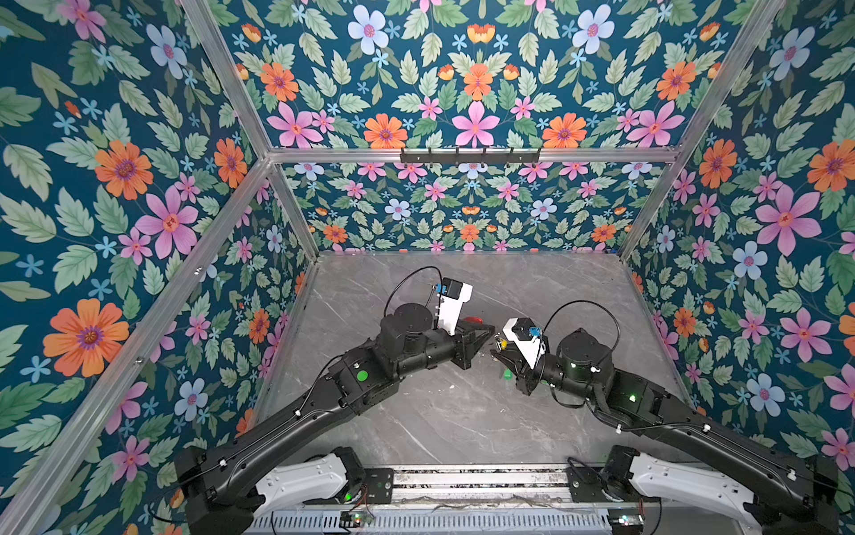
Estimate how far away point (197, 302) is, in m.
0.728
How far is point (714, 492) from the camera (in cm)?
51.9
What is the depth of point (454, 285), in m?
0.550
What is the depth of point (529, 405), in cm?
88.0
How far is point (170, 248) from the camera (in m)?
0.656
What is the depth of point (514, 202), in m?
1.103
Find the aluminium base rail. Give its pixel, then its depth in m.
(527, 485), 0.769 m
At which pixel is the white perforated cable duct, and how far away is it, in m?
(298, 520), 0.719 m
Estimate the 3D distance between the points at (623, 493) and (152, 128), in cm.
114.6
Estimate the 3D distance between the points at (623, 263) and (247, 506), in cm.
130.7
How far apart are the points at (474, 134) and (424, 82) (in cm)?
19.0
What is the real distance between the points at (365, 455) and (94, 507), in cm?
46.0
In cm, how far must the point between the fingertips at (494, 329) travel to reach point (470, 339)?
9.7
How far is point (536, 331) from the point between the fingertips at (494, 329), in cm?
9.7
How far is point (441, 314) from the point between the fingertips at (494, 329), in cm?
12.6
